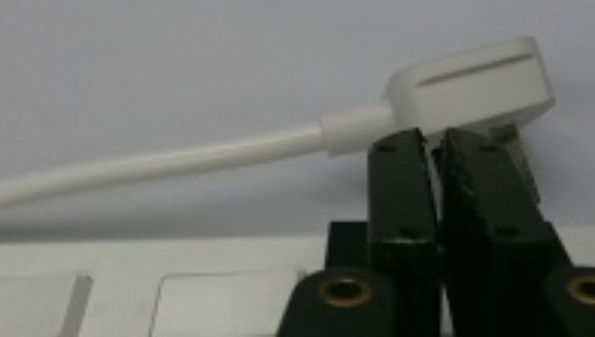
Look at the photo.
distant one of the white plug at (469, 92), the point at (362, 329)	white plug at (469, 92)
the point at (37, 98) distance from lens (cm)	21
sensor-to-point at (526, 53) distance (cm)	14
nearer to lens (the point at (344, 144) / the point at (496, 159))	point at (496, 159)
